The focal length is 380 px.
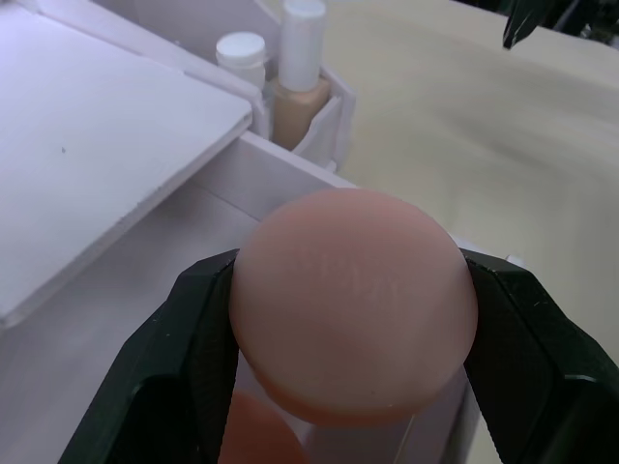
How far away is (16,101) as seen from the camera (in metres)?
0.142

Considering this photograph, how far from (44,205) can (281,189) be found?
0.254 feet

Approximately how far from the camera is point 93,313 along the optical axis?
0.396 feet

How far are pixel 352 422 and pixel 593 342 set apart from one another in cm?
4.2

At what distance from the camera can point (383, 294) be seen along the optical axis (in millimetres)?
76

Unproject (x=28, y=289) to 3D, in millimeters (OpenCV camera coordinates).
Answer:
(-67, 14, 90)

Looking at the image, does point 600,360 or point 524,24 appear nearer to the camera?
point 600,360

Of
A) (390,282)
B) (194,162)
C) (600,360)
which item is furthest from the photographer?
(194,162)

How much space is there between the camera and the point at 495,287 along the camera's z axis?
0.071 meters

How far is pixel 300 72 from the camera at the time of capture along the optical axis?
227 millimetres

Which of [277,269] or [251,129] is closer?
[277,269]

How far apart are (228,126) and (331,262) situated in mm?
85

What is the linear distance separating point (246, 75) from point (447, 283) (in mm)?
157

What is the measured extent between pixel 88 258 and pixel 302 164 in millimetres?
76

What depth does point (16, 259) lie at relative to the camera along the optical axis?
0.095m

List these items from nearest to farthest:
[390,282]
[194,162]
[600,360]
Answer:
[600,360] < [390,282] < [194,162]

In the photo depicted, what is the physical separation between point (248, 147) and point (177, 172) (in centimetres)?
3.2

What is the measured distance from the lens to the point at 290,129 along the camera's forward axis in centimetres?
24.4

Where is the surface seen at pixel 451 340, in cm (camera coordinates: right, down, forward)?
(2.8, 2.1, 7.4)

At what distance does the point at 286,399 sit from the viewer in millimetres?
72

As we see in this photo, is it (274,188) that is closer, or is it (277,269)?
(277,269)

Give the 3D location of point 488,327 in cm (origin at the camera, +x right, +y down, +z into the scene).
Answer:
(3.5, 1.9, 7.3)

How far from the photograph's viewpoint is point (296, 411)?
7.3 cm
